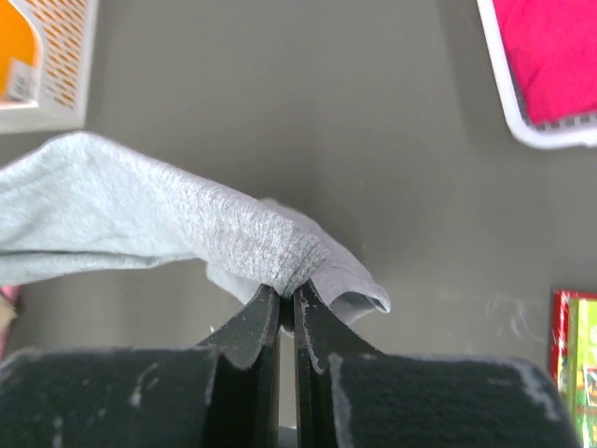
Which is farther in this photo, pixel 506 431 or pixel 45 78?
pixel 45 78

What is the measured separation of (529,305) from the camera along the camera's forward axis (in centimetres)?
42.4

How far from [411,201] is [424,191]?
2.0cm

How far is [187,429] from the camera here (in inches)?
1.16

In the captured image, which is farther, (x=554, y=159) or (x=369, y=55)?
(x=369, y=55)

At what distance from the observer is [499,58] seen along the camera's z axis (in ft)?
1.195

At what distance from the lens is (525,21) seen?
0.439 meters

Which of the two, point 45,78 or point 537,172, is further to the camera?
point 45,78

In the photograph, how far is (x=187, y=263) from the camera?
541 mm

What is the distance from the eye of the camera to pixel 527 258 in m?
0.430

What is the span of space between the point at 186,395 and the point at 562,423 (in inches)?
1.27

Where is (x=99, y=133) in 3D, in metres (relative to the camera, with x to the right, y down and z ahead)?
(-0.336, -0.159, 0.611)

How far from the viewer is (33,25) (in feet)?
1.750

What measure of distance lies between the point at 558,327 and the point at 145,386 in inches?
19.36

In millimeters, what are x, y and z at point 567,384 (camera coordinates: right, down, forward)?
(288, 168, 386)

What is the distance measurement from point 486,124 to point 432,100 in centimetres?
7.4

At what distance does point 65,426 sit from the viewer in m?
0.030

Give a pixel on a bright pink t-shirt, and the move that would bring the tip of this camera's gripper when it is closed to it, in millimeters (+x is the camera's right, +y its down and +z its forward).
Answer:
(550,56), offset (299, -220, 274)
